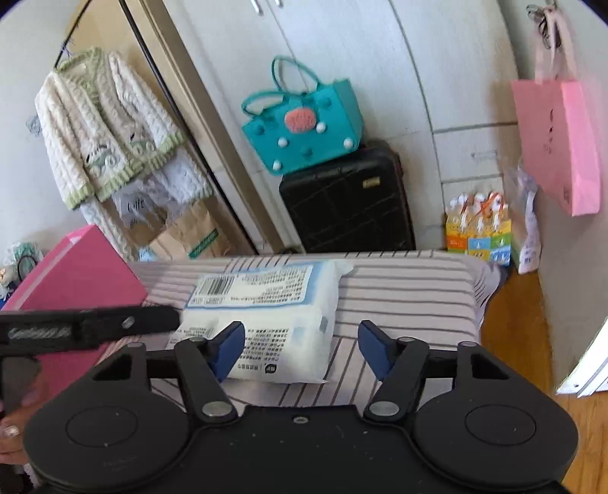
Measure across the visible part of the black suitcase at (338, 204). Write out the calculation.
True span ~ 35.1 cm
Edge pixels: (289, 214), (405, 193)
Span in the image = sqrt((405 - 289)**2 + (214 - 193)**2) = 118 px
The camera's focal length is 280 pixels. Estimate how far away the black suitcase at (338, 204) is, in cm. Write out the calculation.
Depth = focal length * true span / span in the image = 280 * 35.1 / 118 = 83.3 cm
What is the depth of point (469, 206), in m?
0.861
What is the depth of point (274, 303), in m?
0.189
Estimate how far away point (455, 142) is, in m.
0.771
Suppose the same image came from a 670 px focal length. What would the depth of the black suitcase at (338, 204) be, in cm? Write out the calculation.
Depth = focal length * true span / span in the image = 670 * 35.1 / 118 = 199.3 cm
